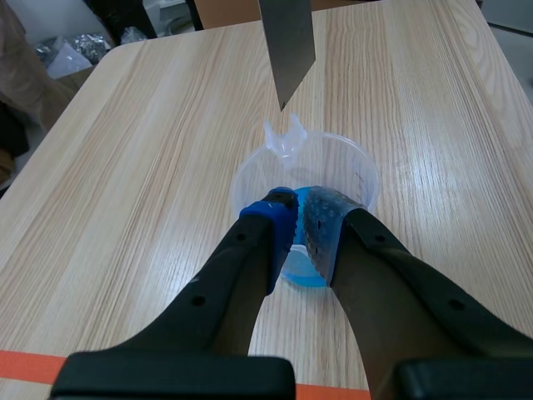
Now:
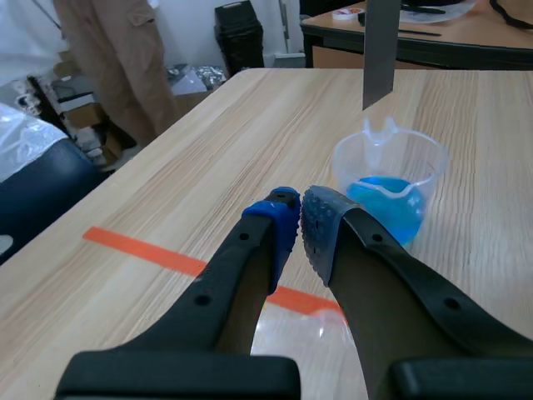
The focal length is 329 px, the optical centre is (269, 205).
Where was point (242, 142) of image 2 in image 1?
[128, 158]
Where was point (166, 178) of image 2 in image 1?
[40, 238]
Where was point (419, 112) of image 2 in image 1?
[328, 69]
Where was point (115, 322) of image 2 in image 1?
out of view
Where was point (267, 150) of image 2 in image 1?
[161, 164]
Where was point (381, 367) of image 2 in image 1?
on the gripper
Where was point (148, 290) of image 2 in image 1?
out of view
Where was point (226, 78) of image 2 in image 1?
[110, 46]
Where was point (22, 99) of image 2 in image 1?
out of view
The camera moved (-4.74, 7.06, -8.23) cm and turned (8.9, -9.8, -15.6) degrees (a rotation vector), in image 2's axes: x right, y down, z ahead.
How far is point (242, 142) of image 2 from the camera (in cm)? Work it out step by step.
Match in image 1: (128, 158)
Lens distortion: small
With the camera's turn undone = (128, 158) rotated by (-8.9, 9.8, 15.6) degrees = (201, 184)
Disparity in y = 184 - 142 = 42 px
Pixels from centre = 184 - 205 = -21 px
Depth = (focal length * move down - pixels from centre * move ahead) / disparity = (329 * 7.06 - (-21) * (-8.23)) / 42 = (2322.74 - 172.83) / 42 = 2149.91 / 42 = 51.2 cm
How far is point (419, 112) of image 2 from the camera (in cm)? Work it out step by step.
Match in image 1: (328, 69)
Lens distortion: small
With the camera's turn undone = (328, 69) rotated by (-8.9, 9.8, 15.6) degrees = (412, 148)
Disparity in y = 148 - 112 = 36 px
Pixels from centre = 148 - 205 = -57 px
Depth = (focal length * move down - pixels from centre * move ahead) / disparity = (329 * 7.06 - (-57) * (-8.23)) / 36 = (2322.74 - 469.11) / 36 = 1853.63 / 36 = 51.5 cm
